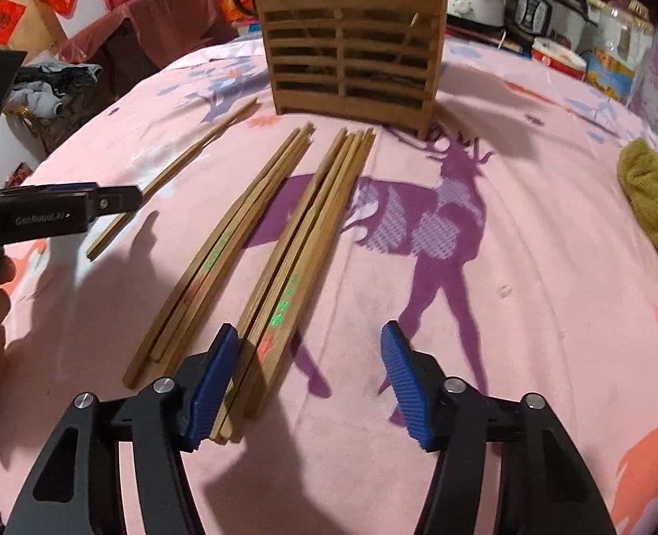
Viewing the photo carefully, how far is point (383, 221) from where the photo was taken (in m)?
0.158

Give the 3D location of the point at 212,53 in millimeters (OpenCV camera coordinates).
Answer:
(-223, -421, 421)

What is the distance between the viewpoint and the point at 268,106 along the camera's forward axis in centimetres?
24.9

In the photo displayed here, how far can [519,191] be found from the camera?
164mm

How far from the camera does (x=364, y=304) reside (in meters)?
0.133

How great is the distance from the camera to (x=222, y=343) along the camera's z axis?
0.100m

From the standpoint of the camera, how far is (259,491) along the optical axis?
8.9 cm

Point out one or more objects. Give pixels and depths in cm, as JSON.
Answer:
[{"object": "slatted holder", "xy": [353, 47], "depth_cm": 16.9}]

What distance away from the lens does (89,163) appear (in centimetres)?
23.8

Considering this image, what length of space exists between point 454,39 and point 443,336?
676 mm

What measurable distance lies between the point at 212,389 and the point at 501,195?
191mm

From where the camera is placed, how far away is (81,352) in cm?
12.0

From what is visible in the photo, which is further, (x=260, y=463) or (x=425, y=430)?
(x=260, y=463)

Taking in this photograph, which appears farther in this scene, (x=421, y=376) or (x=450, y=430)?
(x=421, y=376)

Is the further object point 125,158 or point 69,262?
point 125,158

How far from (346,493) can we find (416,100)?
0.801 ft

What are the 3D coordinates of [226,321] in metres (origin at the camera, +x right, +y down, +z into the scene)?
(-0.048, 0.026, 0.131)

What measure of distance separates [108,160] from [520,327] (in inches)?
14.90
